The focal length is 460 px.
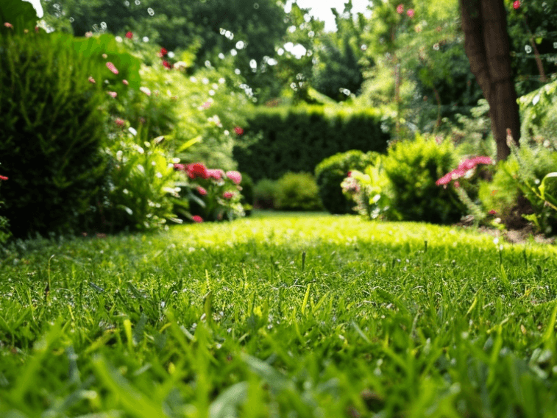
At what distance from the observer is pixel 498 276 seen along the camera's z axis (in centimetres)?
182

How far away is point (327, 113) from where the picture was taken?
46.0 ft

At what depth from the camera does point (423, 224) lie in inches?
215

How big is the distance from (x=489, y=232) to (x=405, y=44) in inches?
250

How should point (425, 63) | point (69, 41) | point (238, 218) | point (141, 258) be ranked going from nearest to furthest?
point (141, 258)
point (69, 41)
point (238, 218)
point (425, 63)

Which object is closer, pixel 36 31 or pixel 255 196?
pixel 36 31

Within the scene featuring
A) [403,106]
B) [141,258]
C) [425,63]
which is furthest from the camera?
[403,106]

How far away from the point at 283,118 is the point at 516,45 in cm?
871

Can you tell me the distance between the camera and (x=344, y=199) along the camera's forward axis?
1013 centimetres

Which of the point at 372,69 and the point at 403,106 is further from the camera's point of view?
the point at 372,69

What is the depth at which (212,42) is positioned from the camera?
22382mm

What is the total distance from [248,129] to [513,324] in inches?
509

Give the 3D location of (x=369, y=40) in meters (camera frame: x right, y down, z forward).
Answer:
(2.72, -5.00, 13.45)

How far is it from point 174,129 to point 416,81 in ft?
19.5

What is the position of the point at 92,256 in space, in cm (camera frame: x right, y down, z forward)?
(-112, 28, 280)

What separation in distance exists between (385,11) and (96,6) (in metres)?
13.5

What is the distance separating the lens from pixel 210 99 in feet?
27.0

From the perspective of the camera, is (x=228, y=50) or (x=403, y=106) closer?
(x=403, y=106)

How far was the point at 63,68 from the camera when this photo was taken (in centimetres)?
373

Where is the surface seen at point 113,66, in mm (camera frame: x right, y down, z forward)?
(-1878, -1631, 5300)

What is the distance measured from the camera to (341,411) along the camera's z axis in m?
0.63

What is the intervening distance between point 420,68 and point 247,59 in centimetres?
1454

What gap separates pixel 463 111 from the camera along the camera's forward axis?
29.7 ft
